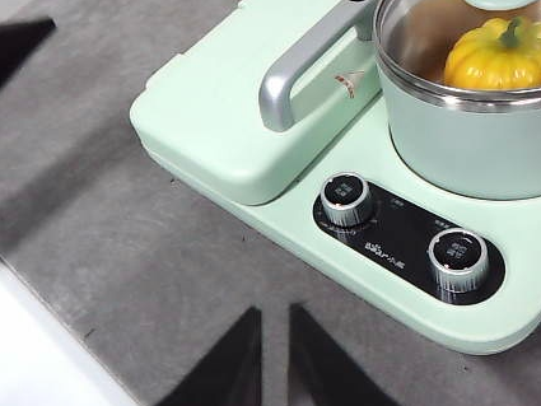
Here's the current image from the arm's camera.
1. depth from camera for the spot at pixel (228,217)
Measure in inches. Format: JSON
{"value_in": 19.6}
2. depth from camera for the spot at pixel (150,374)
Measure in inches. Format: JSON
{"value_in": 16.8}
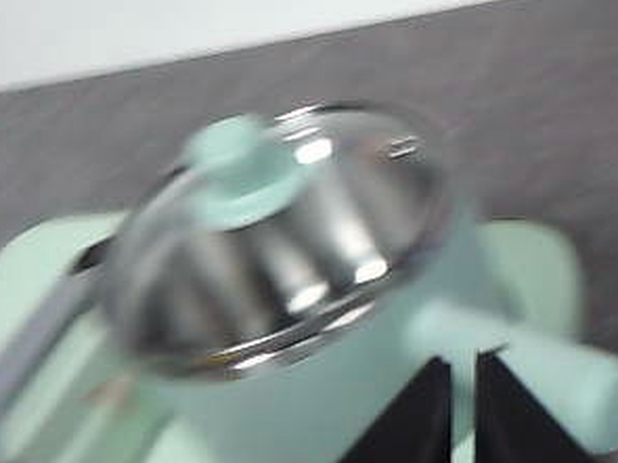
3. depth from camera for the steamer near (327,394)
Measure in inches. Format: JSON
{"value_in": 13.7}
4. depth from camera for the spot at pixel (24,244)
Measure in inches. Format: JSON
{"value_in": 23.5}
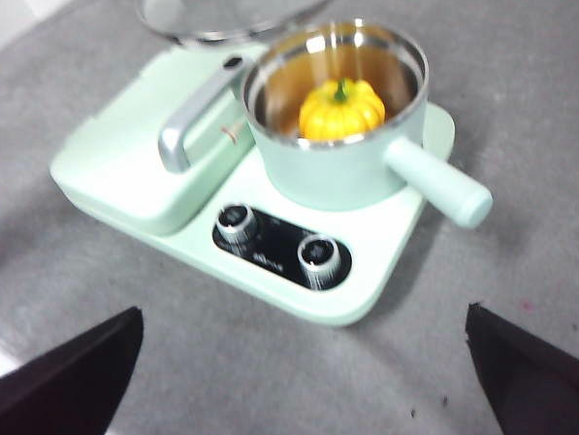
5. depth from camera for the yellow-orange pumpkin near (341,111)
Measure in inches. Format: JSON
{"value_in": 15.3}
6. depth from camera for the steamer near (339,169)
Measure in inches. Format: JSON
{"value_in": 13.5}
